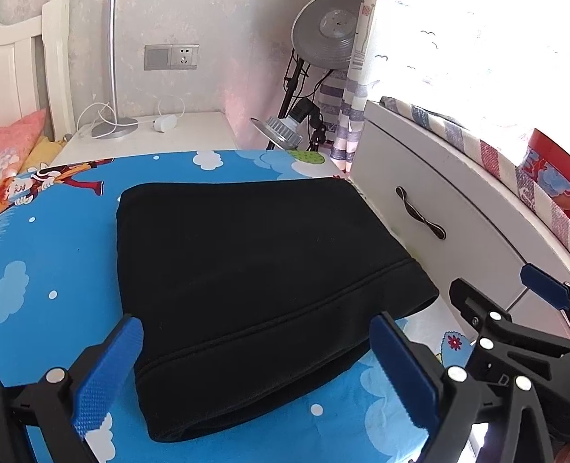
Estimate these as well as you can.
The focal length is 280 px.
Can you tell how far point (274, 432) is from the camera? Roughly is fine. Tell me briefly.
198 millimeters or so.

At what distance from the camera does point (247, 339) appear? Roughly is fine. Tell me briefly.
Approximately 197 millimeters.

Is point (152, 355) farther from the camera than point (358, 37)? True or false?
false

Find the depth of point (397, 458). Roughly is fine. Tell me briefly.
About 186 millimeters from the camera.

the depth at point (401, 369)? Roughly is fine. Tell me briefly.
Close to 82 millimeters.

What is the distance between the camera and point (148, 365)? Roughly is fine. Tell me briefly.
I'd estimate 171 millimeters.

